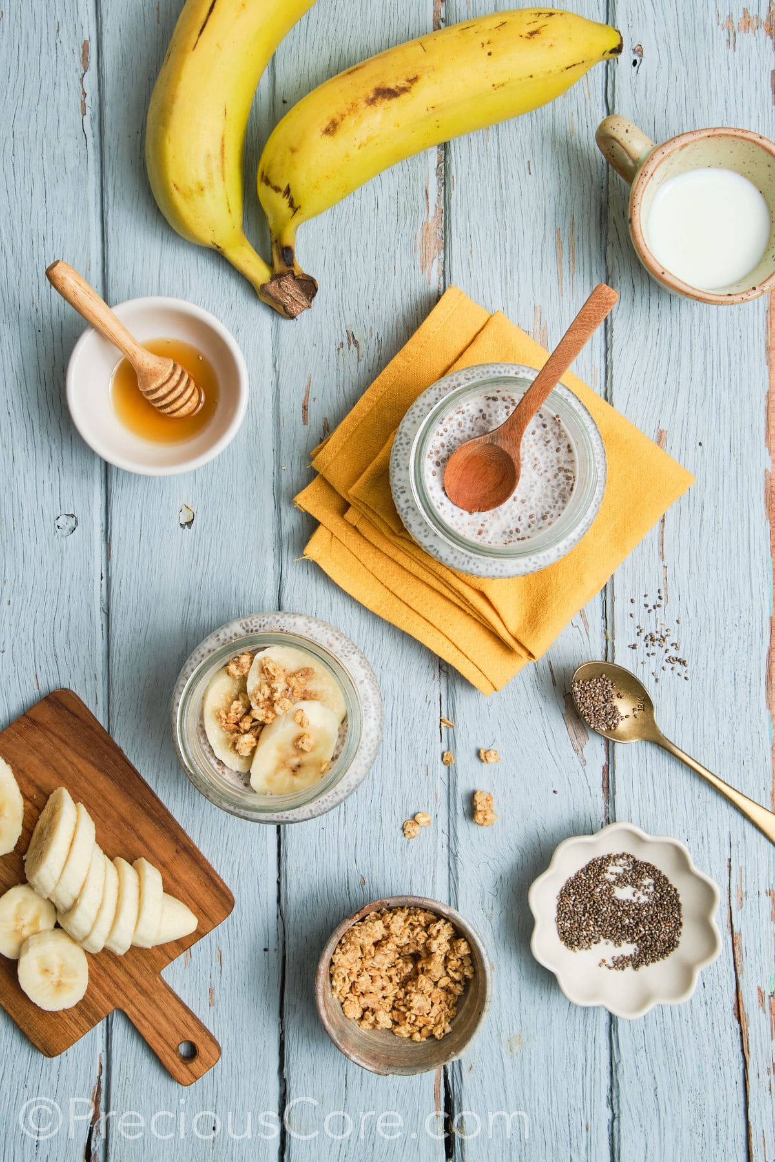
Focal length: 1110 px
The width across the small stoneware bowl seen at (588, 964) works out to 88 millimetres.
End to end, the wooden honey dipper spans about 85 millimetres.
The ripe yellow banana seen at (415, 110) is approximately 43 millimetres in width.
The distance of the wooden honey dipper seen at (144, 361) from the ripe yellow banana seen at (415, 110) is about 155 millimetres.
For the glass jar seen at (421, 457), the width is 87 millimetres.
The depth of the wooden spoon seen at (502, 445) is 445 millimetres.
